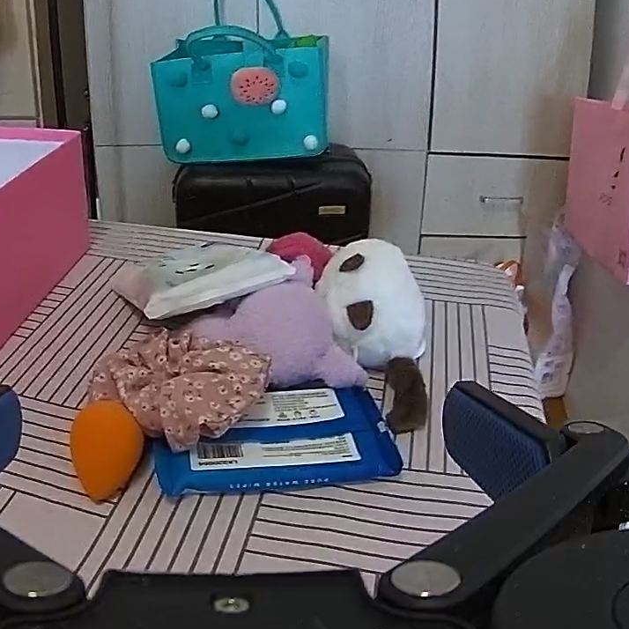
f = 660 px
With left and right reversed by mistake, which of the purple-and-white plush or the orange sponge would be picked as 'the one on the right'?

the orange sponge

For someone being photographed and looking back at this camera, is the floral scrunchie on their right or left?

right

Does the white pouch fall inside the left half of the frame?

yes

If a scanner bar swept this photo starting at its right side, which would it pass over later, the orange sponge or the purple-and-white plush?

the orange sponge

